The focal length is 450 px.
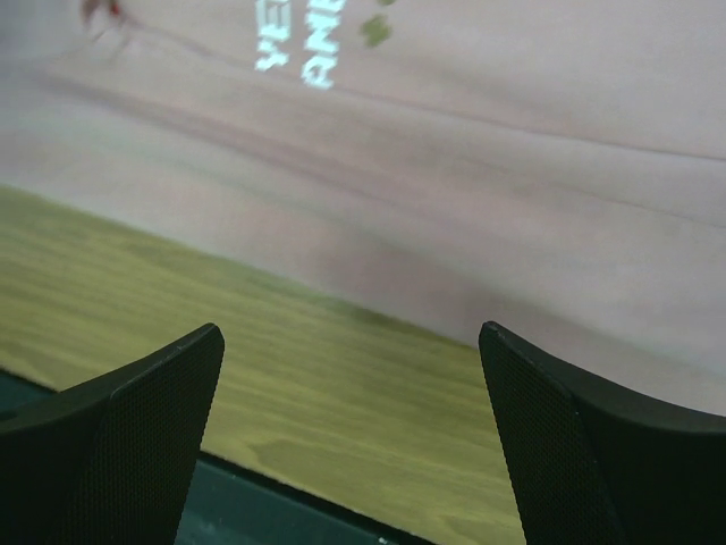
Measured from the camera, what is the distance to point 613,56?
14.5cm

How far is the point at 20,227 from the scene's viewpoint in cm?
24.8

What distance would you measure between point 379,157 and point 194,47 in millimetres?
94

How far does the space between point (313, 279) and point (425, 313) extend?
0.052 metres

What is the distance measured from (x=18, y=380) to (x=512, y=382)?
317 millimetres

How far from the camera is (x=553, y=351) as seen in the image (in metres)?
0.177

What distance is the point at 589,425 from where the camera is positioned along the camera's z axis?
3.01 inches

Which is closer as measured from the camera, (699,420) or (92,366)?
(699,420)

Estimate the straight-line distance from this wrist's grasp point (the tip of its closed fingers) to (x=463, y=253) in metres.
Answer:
0.060

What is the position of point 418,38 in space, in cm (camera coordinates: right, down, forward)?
(1.9, -8.6, 16.1)

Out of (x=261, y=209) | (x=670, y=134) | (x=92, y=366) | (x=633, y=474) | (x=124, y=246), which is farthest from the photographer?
(x=92, y=366)

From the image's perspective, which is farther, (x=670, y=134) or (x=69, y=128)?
(x=69, y=128)

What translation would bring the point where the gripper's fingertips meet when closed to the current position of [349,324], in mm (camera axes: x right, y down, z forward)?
(-1, 3, 52)

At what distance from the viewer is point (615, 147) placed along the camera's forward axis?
0.498 ft

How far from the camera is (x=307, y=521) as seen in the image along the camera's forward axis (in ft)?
0.795

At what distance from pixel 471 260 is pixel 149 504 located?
133mm

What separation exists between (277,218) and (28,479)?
0.473ft

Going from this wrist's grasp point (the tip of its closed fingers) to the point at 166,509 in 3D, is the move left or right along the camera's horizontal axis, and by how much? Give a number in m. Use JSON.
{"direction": "left", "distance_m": 0.043}

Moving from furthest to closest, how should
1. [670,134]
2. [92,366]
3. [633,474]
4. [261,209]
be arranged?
[92,366], [261,209], [670,134], [633,474]

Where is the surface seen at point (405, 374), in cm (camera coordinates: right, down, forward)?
(1.8, 4.4, 20.0)

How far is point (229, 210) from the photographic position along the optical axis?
0.204 m

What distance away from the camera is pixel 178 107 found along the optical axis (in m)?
0.198

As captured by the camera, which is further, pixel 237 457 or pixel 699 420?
pixel 237 457

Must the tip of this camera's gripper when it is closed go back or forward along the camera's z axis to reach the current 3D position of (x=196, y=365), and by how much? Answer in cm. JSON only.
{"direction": "back", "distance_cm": 2.2}

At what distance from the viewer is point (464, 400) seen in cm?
19.4

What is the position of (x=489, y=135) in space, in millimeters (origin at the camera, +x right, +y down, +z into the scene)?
(45, -51, 163)

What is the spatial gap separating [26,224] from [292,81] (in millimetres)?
180
